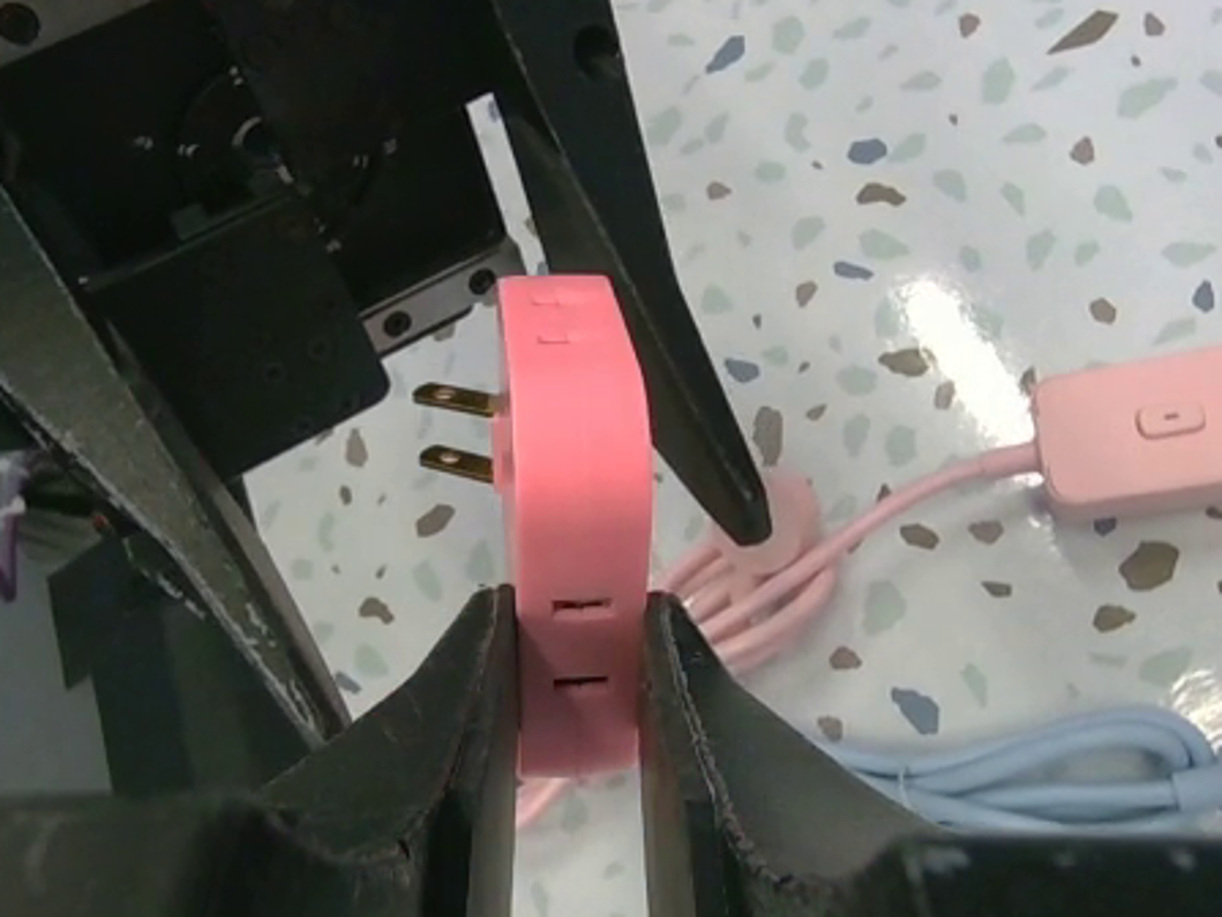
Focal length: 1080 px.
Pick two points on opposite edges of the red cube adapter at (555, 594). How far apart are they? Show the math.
Real size: about 6.7 cm
Edge pixels: (515, 278), (579, 774)
Apparent size = sqrt((579 - 515)^2 + (774 - 278)^2) = 500 px
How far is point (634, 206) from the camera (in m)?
0.170
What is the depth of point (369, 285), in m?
0.215
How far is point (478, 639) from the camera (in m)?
0.118
